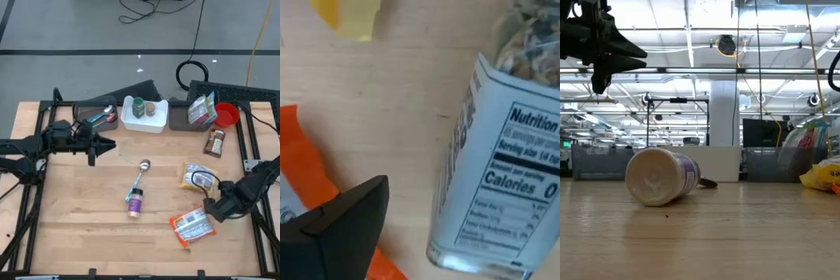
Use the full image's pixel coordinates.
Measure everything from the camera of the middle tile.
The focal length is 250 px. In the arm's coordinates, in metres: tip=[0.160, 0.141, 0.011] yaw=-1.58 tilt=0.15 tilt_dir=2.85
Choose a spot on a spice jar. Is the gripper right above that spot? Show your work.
Spice jar: pixel (544, 148)
Where the gripper would land: (467, 184)
Offset right in the picture ≈ 0.019 m
Offset up in the picture ≈ 0.033 m
Picture right, in the arm's axes = (cos(yaw), sin(yaw)) = (cos(-1.58), sin(-1.58)) = (-0.009, -1.000)
Picture up, in the arm's axes = (-sin(yaw), cos(yaw)) = (1.000, -0.009)
Move = offset right × picture right + offset up × picture up = 0.019 × (-0.009, -1.000) + 0.033 × (1.000, -0.009) = (0.033, -0.019) m
Target = tip + move = (0.160, 0.141) + (0.033, -0.019) = (0.193, 0.122) m
Length of the move = √(0.033² + (-0.019)²) = 0.038 m
Lined up (within 0.02 m)? 0.038 ≥ 0.02, so no
